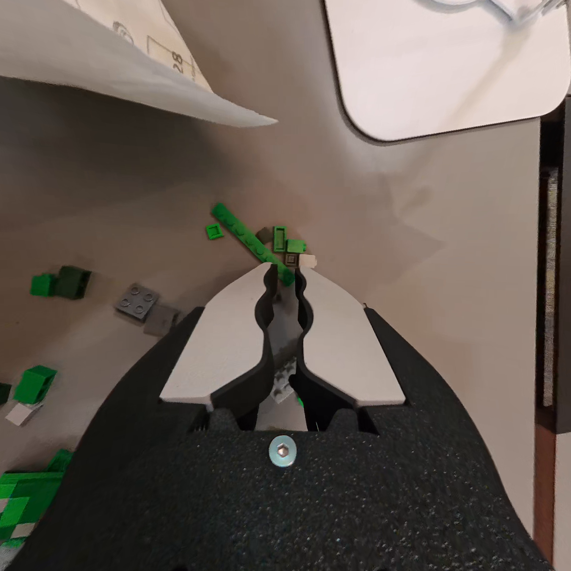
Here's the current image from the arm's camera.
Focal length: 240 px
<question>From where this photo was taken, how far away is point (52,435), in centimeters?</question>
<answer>13.7 cm</answer>
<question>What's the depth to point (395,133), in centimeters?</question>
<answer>15.2 cm</answer>
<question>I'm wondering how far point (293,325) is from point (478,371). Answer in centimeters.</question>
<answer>14.4 cm</answer>
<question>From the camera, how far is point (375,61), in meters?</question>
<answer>0.147 m</answer>
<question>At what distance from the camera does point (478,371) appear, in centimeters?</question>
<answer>17.6 cm</answer>
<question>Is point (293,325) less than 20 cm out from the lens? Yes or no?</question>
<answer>Yes</answer>
